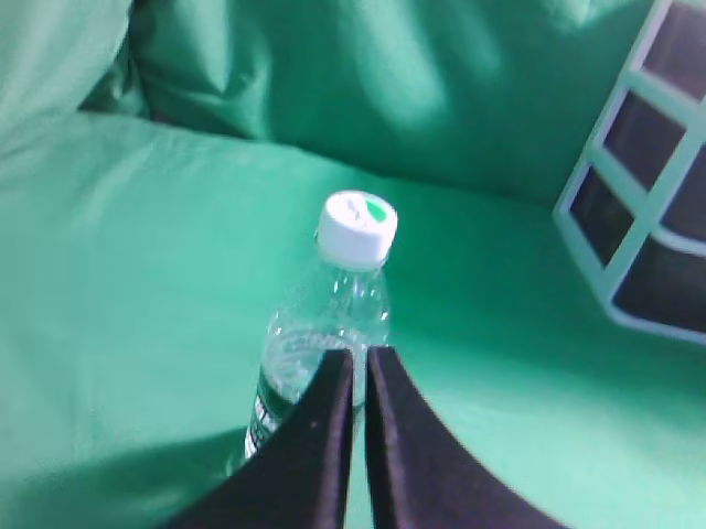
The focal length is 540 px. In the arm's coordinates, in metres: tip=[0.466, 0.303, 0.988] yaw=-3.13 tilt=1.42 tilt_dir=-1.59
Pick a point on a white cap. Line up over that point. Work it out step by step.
White cap: at (357, 229)
Going straight down, the gripper lands: below the image
Offset right in the image ≈ 0.002 m
Offset up in the image ≈ 0.104 m
Image right, in the arm's axes = (cos(yaw), sin(yaw)) = (cos(-3.13), sin(-3.13)) = (-1.000, -0.012)
Image up, in the arm's axes = (-sin(yaw), cos(yaw)) = (0.012, -1.000)
Move = offset right × image right + offset up × image up = 0.002 × (-1.000, -0.012) + 0.104 × (0.012, -1.000) = (-0.001, -0.104) m
Target = tip + move = (0.466, 0.303) + (-0.001, -0.104) = (0.465, 0.199) m
Distance to move = √((-0.001)² + (-0.104)²) = 0.104 m
Lined up already (within 0.02 m)? 0.104 ≥ 0.02, so no
